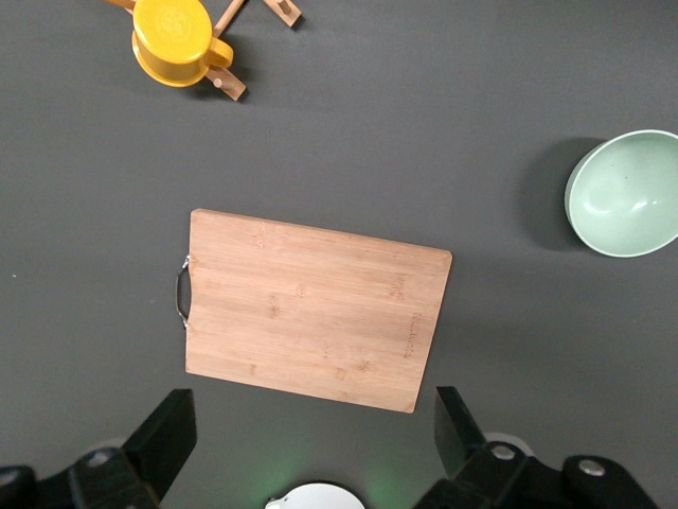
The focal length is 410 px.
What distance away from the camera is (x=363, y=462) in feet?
2.03

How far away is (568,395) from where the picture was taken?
22.07 inches

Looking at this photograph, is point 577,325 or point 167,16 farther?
point 577,325

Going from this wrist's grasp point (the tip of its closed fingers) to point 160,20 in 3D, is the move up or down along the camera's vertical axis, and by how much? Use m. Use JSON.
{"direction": "up", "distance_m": 0.275}

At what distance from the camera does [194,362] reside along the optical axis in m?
0.58

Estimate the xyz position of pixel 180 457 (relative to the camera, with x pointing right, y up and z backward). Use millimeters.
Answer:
(-55, -67, -138)

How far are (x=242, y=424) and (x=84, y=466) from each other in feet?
1.82

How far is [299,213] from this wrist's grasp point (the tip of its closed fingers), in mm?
373

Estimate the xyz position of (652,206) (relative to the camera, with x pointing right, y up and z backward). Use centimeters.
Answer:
(35.2, 6.0, -46.2)

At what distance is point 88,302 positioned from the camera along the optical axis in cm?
57.5

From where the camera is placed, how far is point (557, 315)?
20.82 inches

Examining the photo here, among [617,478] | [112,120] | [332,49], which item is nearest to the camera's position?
[617,478]

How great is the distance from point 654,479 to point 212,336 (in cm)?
66.5

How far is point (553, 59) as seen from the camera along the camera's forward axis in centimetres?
44.5

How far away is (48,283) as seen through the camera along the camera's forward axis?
0.57 metres

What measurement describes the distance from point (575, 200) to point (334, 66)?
12.46 inches

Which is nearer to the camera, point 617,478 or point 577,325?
point 617,478

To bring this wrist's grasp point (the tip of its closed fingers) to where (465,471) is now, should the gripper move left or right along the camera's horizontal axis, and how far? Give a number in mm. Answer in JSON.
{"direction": "right", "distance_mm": 40}

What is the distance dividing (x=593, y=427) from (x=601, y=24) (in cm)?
51.2

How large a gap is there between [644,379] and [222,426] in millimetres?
598

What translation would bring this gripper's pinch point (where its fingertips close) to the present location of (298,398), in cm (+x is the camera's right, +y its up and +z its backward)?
(-5.3, -13.9, -42.9)

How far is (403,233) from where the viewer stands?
512mm

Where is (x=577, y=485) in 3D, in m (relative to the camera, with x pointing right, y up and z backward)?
(0.053, -0.051, -0.092)

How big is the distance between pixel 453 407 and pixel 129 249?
0.53 m

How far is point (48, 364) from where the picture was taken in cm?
61.1

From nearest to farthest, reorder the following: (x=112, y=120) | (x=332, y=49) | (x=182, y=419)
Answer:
(x=182, y=419) < (x=332, y=49) < (x=112, y=120)

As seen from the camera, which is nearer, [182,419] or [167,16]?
[182,419]
